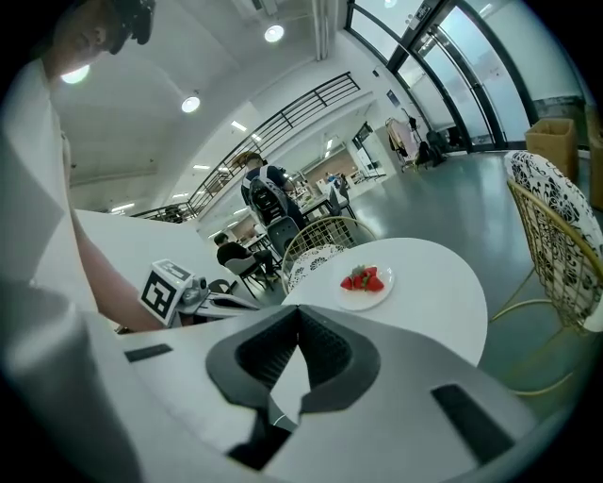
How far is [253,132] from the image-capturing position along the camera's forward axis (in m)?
3.942

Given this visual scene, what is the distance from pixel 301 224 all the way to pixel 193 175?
6.084m

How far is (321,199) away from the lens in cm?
194.8

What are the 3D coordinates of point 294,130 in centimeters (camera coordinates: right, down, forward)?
(-20.2, -315.4, 365.5)

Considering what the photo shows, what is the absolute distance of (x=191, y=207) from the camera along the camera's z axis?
515.1 cm

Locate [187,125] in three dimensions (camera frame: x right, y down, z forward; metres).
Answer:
(-3.828, -3.724, 3.254)

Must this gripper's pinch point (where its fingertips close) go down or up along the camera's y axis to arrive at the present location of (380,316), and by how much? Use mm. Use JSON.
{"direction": "down", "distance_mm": 83}

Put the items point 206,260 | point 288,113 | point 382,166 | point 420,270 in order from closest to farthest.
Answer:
point 420,270, point 206,260, point 288,113, point 382,166

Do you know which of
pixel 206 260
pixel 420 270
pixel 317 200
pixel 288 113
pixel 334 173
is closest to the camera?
pixel 420 270

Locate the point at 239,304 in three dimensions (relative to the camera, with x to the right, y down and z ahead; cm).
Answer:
(-11.1, 12.2, 23.3)

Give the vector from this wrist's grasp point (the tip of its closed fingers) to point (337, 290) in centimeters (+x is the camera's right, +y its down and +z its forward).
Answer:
(9.4, 7.4, 21.7)

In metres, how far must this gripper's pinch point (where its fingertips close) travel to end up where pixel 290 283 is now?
0.677

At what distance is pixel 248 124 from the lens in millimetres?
3999

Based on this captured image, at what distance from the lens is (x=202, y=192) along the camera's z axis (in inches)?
196.88

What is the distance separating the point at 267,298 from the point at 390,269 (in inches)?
83.73

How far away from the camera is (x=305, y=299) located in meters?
0.377

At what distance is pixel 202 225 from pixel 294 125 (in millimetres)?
5096

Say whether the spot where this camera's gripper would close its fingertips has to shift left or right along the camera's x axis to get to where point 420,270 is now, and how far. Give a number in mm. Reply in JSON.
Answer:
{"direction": "right", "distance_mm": 242}

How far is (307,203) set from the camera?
212.7 cm

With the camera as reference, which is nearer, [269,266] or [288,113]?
[269,266]

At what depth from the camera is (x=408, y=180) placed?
288.8cm

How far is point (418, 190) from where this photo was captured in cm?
221.0

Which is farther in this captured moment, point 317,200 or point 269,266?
point 269,266

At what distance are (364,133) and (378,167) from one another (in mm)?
1545

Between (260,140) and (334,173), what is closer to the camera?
(260,140)

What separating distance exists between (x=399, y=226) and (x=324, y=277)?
1965mm

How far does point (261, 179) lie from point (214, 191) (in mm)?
4826
